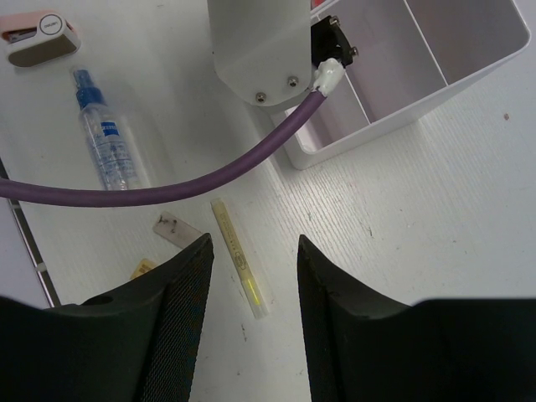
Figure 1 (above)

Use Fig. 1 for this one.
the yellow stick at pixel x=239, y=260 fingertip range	6.3 in
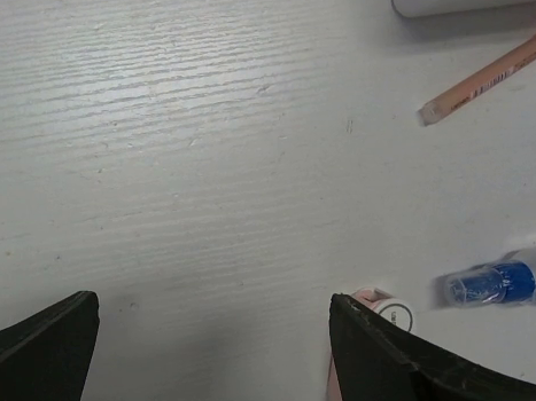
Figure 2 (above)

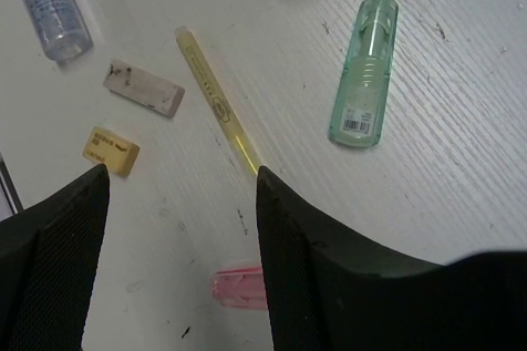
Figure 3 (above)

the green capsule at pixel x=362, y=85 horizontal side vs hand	Right
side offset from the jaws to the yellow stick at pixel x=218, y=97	Right: 0.7 in
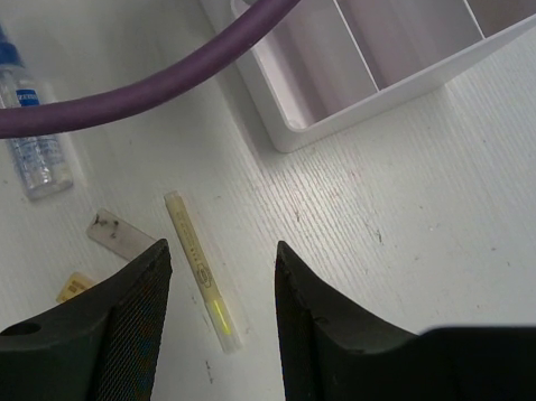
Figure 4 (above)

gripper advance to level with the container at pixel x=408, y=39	6.7 in
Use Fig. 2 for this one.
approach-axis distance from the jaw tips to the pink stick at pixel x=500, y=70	5.7 in
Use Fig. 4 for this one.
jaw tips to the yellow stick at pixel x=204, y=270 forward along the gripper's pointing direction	2.9 in
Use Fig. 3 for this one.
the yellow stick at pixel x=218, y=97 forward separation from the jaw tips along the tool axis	4.0 in
